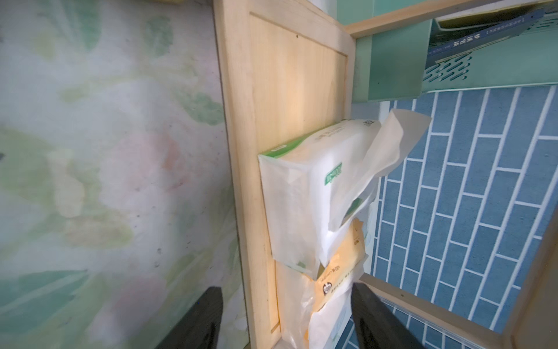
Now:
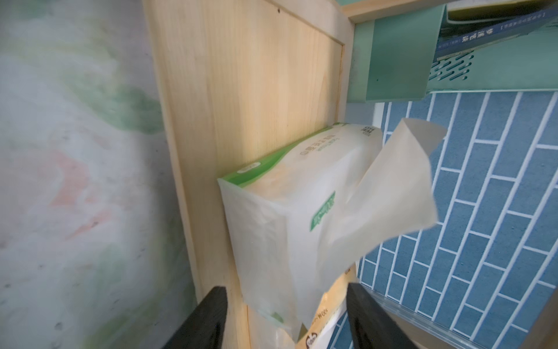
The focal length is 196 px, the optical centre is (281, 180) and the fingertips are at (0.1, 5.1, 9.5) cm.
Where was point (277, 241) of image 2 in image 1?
[302, 193]
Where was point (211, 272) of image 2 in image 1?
[252, 226]
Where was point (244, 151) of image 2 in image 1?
[274, 137]
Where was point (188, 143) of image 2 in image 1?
[240, 129]
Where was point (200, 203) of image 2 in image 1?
[246, 172]
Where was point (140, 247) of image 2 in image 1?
[204, 205]
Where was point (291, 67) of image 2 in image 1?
[306, 76]
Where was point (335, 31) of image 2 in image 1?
[340, 46]
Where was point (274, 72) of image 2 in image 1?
[294, 81]
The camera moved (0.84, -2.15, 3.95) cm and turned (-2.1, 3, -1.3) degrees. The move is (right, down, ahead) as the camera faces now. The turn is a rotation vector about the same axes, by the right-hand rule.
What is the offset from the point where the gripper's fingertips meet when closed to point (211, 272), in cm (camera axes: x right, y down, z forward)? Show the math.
Match in image 1: (252, 226)
Lens distortion: small
With the camera's turn undone = (252, 226) rotated by (2.1, -3, 1.3) degrees = (241, 218)
Shift in y = 218 - 272 = -54 px
Pixels from centre = 218 - 180 = 38 px
Depth = (focal length * move down - pixels from centre * move ahead) / shift = (196 * (-2.15) - 38 * 3.95) / (-54) = (-421.4 - 150.1) / (-54) = -571.5 / (-54) = 10.6 cm
Right of the camera: about -3.8 cm
Down from the camera: about 4.6 cm
From the fingertips = (right, down, depth) - fingertips = (-3.8, 4.6, 10.6) - (0.1, 5.1, 9.5) = (-3.9, -0.5, 1.1) cm
Between the fingers? maybe
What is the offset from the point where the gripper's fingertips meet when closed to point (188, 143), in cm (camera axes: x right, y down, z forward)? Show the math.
Match in image 1: (240, 129)
Lens distortion: small
With the camera's turn undone = (240, 129) rotated by (2.1, -3, 1.3) degrees = (230, 120)
Shift in x = 230 - 188 = 42 px
Pixels from centre = 230 - 281 = -51 px
Depth = (focal length * move right - pixels from centre * move ahead) / shift = (196 * 0.84 - (-51) * 3.95) / 42 = (164.64 - (-201.45)) / 42 = 366.09 / 42 = 8.7 cm
Right of the camera = (x - centre x) * depth / focal length = (188 - 281) * 8.7 / 196 = -4.1 cm
Down from the camera = (y - centre y) * depth / focal length = (143 - 180) * 8.7 / 196 = -1.6 cm
From the fingertips = (right, down, depth) - fingertips = (-4.1, -1.6, 8.7) - (0.1, 5.1, 9.5) = (-4.2, -6.7, -0.8) cm
Between the fingers? no
